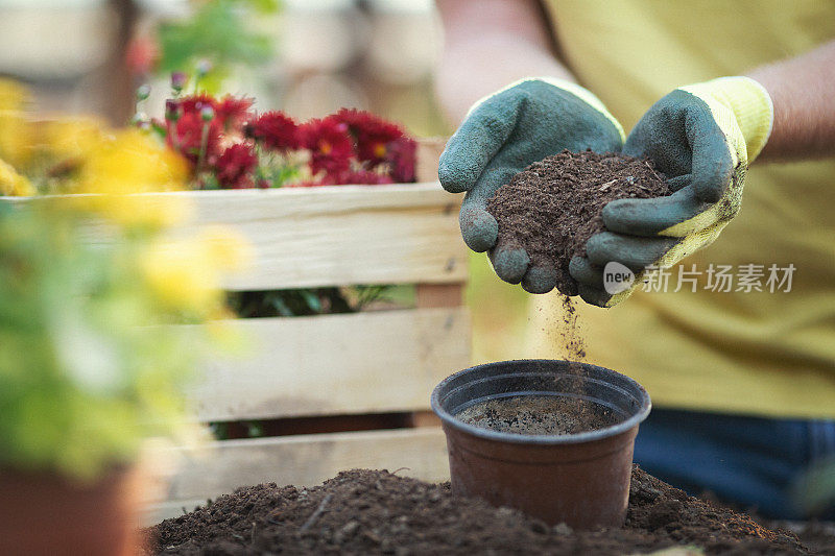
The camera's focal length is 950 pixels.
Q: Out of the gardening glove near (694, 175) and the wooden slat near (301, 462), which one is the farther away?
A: The wooden slat
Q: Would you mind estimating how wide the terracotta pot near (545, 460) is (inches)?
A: 4.7 inches
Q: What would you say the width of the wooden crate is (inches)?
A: 14.3 inches
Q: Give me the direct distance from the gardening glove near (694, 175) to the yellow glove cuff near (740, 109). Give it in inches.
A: 4.5 inches
